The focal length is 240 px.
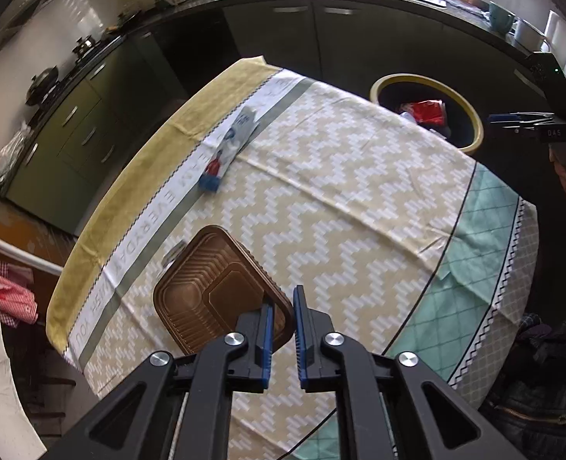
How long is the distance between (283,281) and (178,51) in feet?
4.578

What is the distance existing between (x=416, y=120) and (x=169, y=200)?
475mm

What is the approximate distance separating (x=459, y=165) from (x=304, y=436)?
0.357 metres

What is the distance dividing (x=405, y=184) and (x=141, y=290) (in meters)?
0.343

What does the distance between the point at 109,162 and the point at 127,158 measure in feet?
0.535

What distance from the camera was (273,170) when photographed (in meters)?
0.281

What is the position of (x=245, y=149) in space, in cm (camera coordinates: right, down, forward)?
(-5.0, -10.7, 30.2)

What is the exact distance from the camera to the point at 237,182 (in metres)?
0.284

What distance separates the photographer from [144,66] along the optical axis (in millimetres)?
1151

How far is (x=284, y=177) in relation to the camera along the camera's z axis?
10.77 inches

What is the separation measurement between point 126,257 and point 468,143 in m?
0.616

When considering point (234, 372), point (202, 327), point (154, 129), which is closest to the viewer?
point (234, 372)

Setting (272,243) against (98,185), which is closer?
(272,243)

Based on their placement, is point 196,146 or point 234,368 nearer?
point 234,368

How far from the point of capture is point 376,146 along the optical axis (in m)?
0.268

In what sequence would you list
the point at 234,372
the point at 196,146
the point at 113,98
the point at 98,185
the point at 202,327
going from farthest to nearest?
the point at 98,185 > the point at 113,98 > the point at 196,146 > the point at 202,327 > the point at 234,372

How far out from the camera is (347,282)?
0.715ft

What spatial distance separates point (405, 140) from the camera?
26.4cm

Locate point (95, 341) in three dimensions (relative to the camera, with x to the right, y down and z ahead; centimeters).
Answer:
(-27.7, 16.2, 24.2)

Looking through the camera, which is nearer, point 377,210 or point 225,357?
point 225,357

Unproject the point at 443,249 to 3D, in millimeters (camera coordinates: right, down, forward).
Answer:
(167, 19, 207)

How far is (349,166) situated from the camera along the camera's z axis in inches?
10.38

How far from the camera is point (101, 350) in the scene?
9.25 inches
